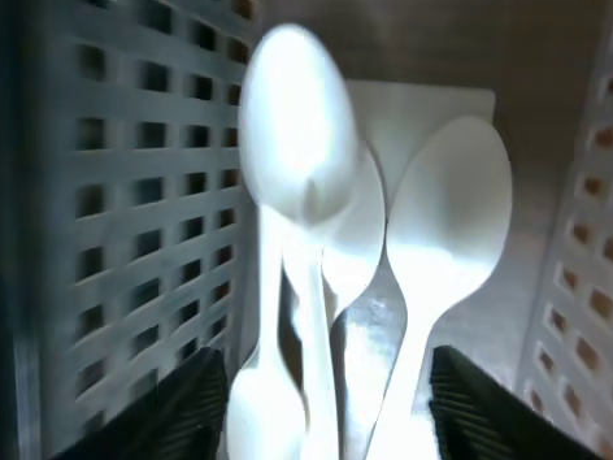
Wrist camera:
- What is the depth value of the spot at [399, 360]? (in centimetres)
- In this image, the depth of the spot at [399, 360] is roughly 15.0cm.
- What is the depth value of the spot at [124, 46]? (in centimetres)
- In this image, the depth of the spot at [124, 46] is roughly 8.8cm.
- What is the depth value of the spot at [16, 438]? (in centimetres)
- In this image, the depth of the spot at [16, 438] is roughly 20.1cm.
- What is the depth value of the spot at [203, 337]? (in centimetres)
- In this image, the depth of the spot at [203, 337] is roughly 14.2cm.
